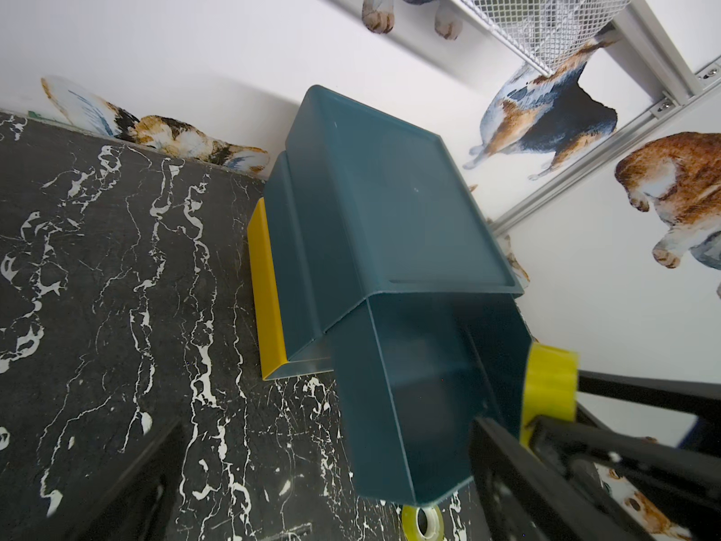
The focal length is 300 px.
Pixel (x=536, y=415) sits 0.179 meters from the camera.
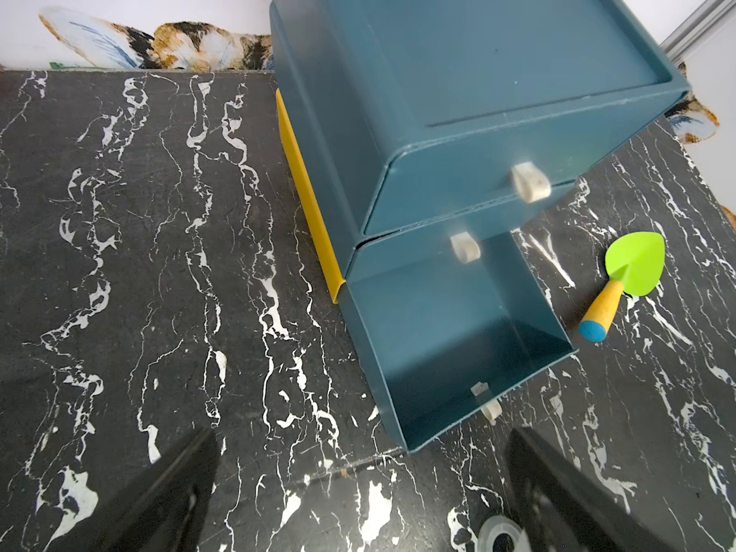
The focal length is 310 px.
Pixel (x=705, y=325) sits 0.416 meters from the camera.
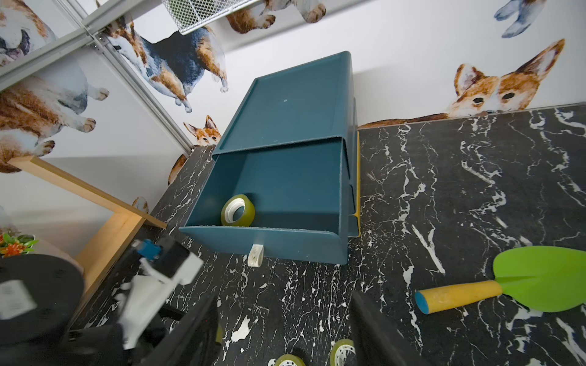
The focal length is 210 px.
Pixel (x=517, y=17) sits 0.351 meters from the camera.
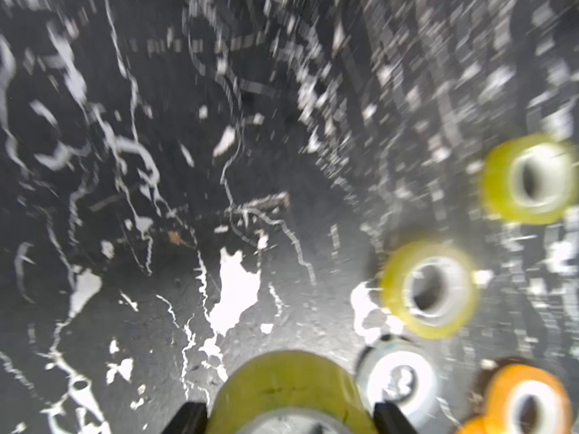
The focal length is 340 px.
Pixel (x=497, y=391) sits 0.200 meters from the camera.
